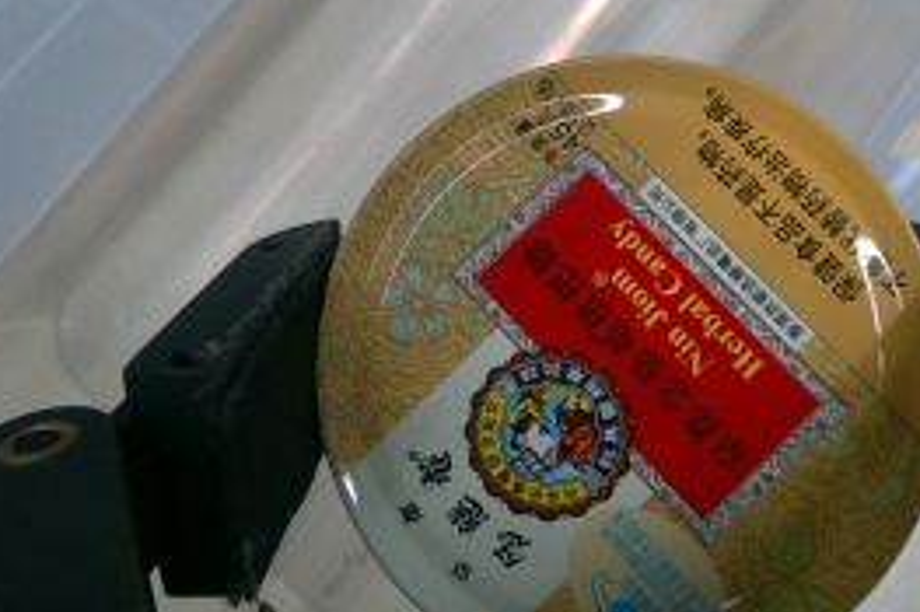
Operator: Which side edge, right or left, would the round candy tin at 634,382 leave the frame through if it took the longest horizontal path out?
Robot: left
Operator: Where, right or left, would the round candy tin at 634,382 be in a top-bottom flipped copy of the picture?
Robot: right
